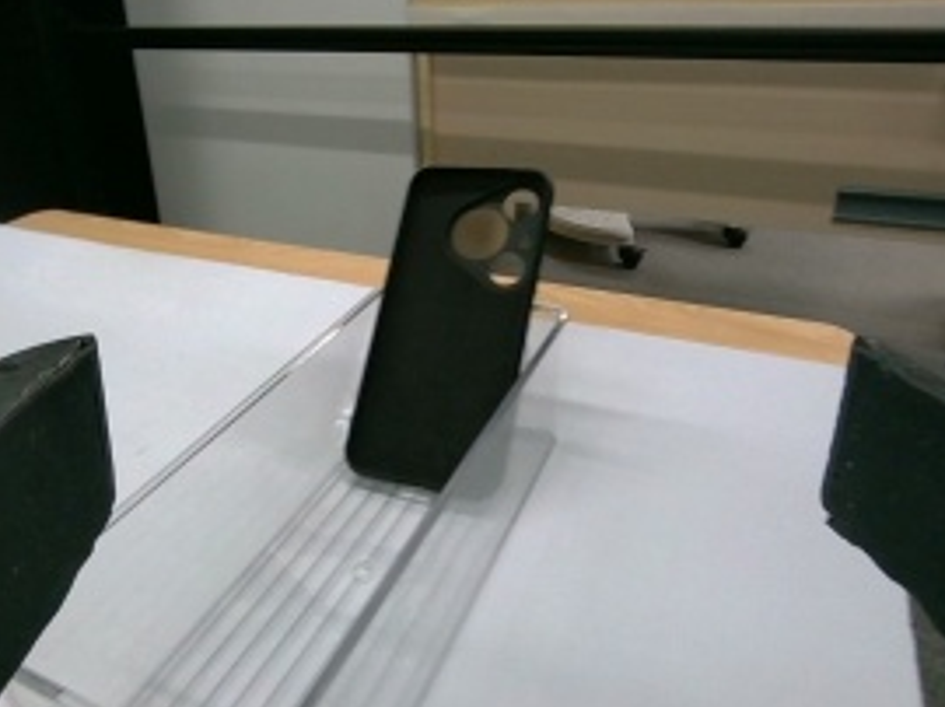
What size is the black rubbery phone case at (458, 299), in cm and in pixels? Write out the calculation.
Actual span ~ 16.4 cm
Edge pixels: (413, 483), (490, 170)
Span in pixels = sqrt((490 - 413)**2 + (483 - 170)**2) = 322 px
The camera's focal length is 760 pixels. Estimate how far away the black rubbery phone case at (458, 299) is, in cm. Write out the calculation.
Depth = focal length * actual span / span in pixels = 760 * 16.4 / 322 = 38.7 cm
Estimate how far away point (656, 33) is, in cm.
105.4
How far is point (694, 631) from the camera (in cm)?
27.9
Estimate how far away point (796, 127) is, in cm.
132.9
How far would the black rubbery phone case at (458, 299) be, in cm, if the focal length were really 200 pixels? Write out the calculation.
Depth = focal length * actual span / span in pixels = 200 * 16.4 / 322 = 10.2 cm
